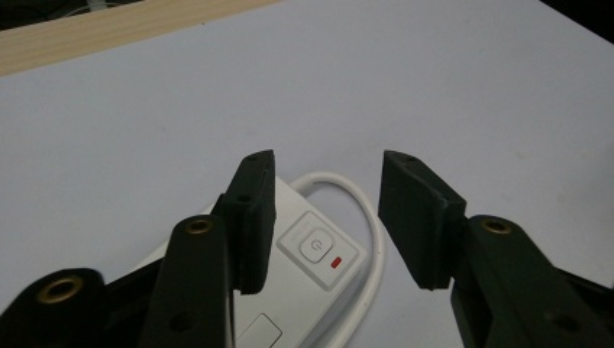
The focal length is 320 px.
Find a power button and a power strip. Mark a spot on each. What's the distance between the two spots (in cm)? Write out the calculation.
Power button: pixel (316, 245), depth ≈ 17.0 cm
Power strip: pixel (284, 315), depth ≈ 15.3 cm
Difference in the image plane ≈ 3.4 cm
Depth difference = 17.0 − 15.3 = 1.7 cm
Distance = √(difference in the image plane² + depth difference²) = √(3.4² + 1.7²) = 3.8 cm
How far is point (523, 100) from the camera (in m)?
0.292
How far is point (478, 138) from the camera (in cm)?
26.0
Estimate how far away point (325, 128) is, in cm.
25.0
